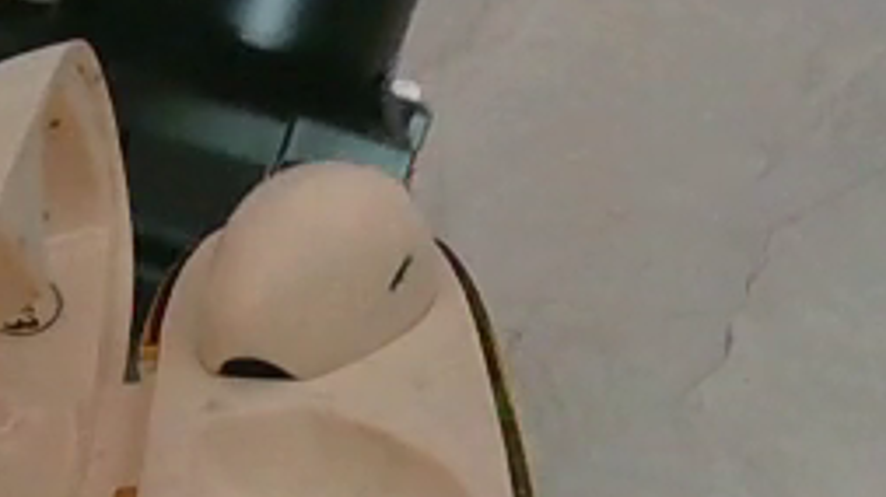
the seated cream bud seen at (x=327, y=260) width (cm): 1.6
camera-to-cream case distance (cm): 7.7
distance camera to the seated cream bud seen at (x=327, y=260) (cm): 8.5
